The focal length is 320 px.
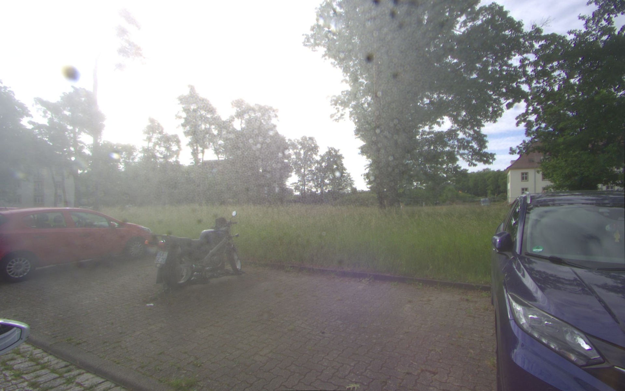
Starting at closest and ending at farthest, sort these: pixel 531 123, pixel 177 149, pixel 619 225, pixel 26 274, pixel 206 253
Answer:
pixel 619 225, pixel 206 253, pixel 26 274, pixel 531 123, pixel 177 149

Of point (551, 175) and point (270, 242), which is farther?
point (551, 175)

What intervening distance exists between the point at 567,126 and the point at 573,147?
29741 mm

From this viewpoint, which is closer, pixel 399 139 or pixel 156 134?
pixel 399 139

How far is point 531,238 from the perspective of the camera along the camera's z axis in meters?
2.67

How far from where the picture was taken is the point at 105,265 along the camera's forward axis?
7.95m

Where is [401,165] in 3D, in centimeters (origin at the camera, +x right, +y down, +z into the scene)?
(595, -235, 2141)

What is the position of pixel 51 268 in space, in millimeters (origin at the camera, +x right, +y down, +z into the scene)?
(-6428, 1575, 7851)

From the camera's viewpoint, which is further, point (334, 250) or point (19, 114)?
point (19, 114)

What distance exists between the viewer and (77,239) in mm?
7562

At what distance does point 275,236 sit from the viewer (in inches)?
333

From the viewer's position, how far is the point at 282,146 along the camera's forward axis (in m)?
55.6

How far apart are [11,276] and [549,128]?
55.5m

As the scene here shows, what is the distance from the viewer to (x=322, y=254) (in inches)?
283

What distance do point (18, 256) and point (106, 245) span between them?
5.69 feet

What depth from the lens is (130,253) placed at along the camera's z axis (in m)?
8.65

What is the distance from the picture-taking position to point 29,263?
6.75 m

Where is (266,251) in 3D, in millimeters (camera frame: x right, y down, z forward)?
(-1173, 1219, 8110)

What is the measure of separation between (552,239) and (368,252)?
12.1ft

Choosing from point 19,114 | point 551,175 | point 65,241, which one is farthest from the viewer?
point 19,114

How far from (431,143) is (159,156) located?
219ft

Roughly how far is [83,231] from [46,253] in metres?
0.85

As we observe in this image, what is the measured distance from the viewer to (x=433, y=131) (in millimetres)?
29688
